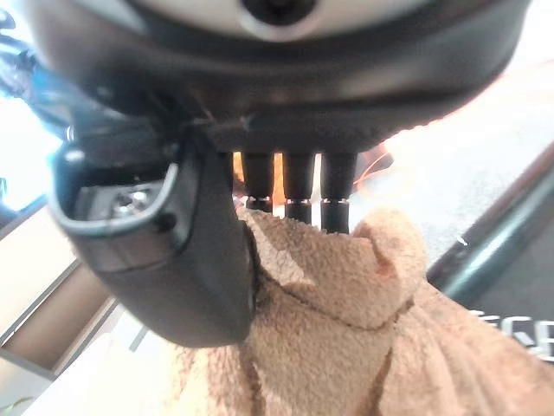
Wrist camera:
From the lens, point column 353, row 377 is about 8.6 cm away.
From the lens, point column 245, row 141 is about 6.8 cm away.
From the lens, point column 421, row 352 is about 9.0 cm away.
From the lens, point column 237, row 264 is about 8.0 cm away.
